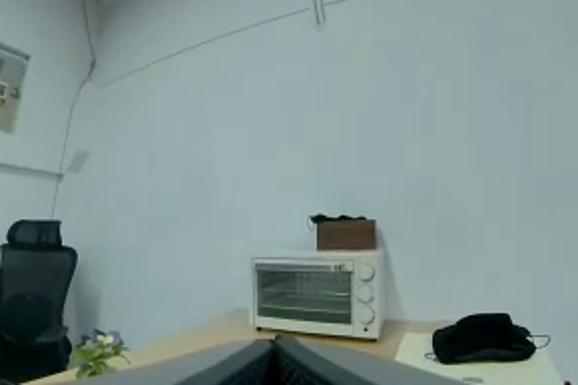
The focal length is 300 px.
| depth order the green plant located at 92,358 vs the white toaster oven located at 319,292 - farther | The white toaster oven. |
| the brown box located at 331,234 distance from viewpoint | 98.3cm. |
